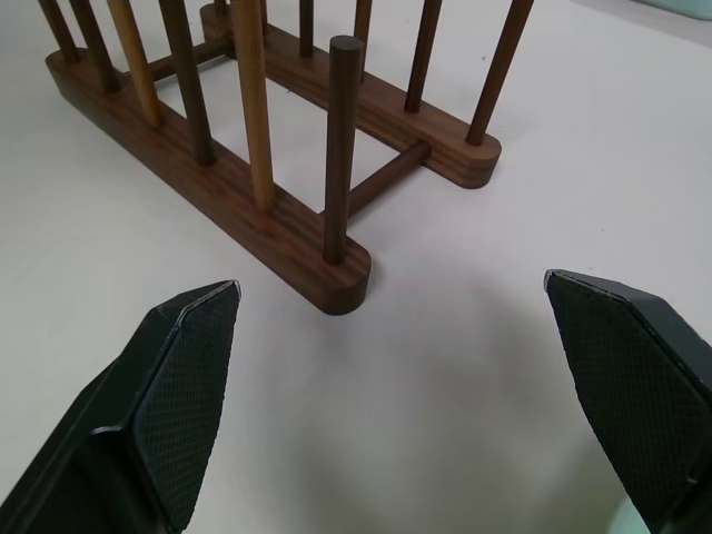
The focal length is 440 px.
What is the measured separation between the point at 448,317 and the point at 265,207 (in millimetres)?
83

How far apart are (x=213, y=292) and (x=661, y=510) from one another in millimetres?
84

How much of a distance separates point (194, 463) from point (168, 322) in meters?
0.024

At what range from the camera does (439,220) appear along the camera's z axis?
19.9cm

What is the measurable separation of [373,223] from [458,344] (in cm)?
6.7

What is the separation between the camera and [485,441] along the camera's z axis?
0.135m

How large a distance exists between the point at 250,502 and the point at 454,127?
188mm

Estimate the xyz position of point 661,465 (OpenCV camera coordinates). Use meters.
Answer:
(0.047, 0.030, 0.065)

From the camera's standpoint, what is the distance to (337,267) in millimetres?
160

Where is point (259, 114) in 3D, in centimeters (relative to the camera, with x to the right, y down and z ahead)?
(-3.0, -5.1, 14.6)

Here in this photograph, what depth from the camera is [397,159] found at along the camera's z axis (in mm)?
209

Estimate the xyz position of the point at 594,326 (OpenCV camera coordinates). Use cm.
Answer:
(4.7, 1.1, 8.3)

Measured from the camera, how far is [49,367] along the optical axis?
14.3 cm

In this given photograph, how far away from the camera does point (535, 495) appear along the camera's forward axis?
0.410 feet

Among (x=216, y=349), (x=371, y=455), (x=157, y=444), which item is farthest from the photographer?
(x=371, y=455)

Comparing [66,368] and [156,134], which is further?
[156,134]

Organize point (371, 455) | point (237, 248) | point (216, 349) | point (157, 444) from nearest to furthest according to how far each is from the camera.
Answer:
point (157, 444)
point (216, 349)
point (371, 455)
point (237, 248)

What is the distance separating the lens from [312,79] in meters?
0.247

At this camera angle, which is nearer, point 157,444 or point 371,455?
point 157,444

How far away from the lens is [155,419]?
0.062m

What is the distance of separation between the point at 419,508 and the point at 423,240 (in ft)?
0.343

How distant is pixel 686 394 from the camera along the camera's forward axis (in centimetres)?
6.1
